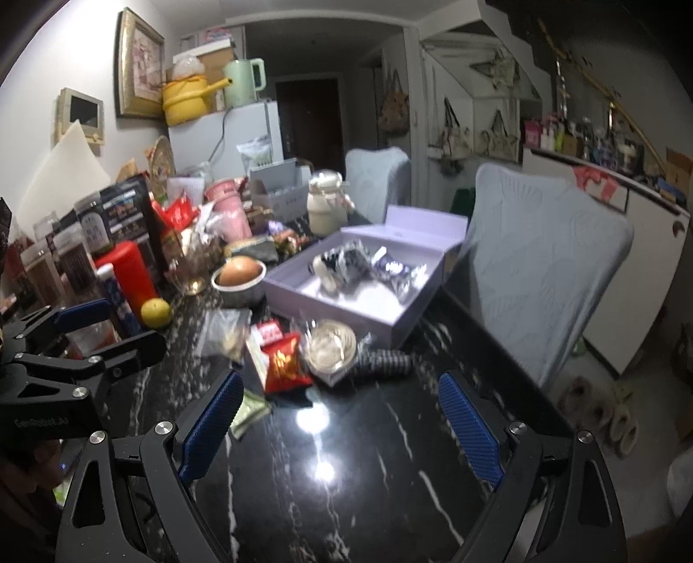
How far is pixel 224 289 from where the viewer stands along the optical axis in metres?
0.396

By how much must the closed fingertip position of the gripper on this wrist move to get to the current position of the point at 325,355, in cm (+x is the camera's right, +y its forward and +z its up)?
(-2.0, 17.1, -3.2)

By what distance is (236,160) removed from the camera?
3.317 feet

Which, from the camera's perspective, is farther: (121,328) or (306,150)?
(306,150)

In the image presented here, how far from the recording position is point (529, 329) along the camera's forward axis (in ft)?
1.534

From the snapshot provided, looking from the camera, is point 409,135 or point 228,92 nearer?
point 228,92

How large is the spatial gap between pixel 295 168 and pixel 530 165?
1.460m

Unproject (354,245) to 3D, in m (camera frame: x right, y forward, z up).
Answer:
(0.022, 0.445, 0.084)

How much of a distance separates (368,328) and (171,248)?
17.69 inches

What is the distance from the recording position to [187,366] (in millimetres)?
332

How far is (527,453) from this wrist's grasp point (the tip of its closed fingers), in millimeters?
93

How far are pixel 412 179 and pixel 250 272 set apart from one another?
1.986 m

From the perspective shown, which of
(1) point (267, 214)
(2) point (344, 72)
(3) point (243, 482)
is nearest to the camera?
(3) point (243, 482)

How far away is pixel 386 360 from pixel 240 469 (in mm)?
200

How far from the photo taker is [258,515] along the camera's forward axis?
17.2 centimetres

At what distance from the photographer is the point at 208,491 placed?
0.610ft

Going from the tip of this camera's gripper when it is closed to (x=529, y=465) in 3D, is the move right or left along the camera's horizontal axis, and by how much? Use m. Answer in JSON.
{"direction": "right", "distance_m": 0.053}

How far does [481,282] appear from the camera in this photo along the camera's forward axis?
600 mm

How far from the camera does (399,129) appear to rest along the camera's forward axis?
6.452 ft

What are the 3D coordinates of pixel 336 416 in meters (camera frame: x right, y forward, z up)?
(-0.006, 0.265, -0.129)

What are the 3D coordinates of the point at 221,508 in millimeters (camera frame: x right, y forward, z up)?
(-113, 173, -201)

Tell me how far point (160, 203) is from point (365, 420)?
2.695 ft

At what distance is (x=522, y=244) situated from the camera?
1.652 ft

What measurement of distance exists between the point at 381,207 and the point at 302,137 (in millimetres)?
3461

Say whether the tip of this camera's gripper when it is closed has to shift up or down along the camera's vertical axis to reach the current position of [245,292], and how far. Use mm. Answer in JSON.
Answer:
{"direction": "up", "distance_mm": 41}

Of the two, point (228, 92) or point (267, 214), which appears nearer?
point (267, 214)

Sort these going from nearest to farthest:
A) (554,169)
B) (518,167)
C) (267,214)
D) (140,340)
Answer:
(140,340) → (267,214) → (554,169) → (518,167)
